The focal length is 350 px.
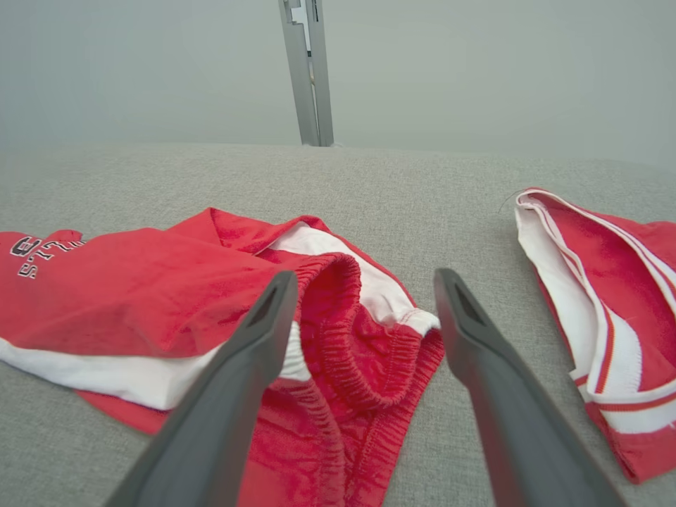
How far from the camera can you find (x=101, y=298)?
19.5 centimetres

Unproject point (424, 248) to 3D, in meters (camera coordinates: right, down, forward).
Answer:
(0.067, -0.003, 0.263)

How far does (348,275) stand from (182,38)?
73.8cm

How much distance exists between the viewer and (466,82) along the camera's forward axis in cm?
62.1

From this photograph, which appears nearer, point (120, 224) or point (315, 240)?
point (315, 240)

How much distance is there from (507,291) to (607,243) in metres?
0.072

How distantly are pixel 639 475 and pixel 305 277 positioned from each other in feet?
0.553

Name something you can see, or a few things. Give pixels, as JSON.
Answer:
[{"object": "elastic waistband", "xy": [353, 337]}]

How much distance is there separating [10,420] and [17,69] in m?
0.984

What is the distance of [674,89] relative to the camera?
1.772ft

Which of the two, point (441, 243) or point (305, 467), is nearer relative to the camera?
point (305, 467)

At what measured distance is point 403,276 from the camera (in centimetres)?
24.2

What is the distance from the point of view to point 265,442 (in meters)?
0.161

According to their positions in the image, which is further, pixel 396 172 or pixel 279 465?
pixel 396 172

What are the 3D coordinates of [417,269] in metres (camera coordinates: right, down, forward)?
(0.057, 0.011, 0.247)

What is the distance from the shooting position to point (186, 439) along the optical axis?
6.0 cm

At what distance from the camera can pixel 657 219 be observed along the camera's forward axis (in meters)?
0.286

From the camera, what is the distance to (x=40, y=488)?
0.558ft
